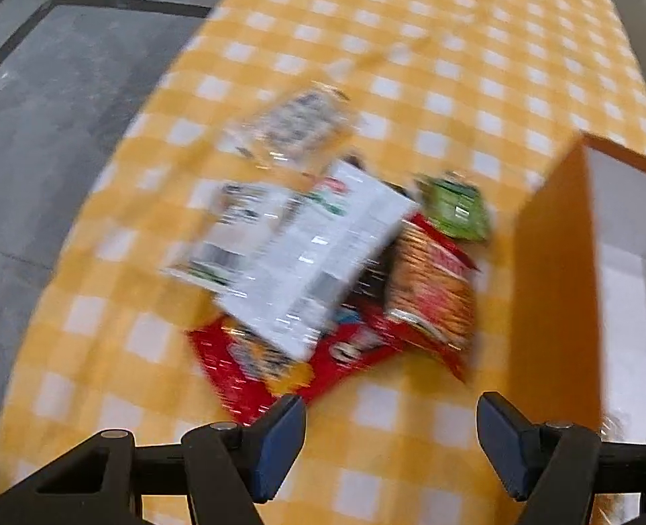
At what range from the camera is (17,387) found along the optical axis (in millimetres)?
285

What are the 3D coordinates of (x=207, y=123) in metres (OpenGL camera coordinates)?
(-0.103, 0.121, -0.418)

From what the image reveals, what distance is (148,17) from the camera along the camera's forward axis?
1.106m

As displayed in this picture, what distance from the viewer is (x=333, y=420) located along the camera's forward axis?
12.16 inches

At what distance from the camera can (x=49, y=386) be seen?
287 millimetres

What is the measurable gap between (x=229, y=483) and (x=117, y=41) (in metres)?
1.225

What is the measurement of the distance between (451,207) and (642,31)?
0.905 meters

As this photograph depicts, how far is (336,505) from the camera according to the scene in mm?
282

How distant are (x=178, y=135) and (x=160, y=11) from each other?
94.0cm

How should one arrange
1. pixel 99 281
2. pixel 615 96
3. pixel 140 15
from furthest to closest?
pixel 140 15
pixel 615 96
pixel 99 281

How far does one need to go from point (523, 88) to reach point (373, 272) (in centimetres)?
33.0

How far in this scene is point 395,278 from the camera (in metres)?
0.324

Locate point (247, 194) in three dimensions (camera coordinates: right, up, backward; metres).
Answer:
(-0.053, 0.047, -0.342)

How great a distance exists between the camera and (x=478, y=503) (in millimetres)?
290

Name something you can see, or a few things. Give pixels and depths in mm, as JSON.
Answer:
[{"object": "tabletop", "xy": [422, 5], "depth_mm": 566}, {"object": "snack packets", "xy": [335, 267], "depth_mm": 306}]

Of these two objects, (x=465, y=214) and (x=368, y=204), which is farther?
(x=465, y=214)

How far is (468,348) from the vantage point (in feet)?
1.126

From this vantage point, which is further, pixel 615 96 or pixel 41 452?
pixel 615 96
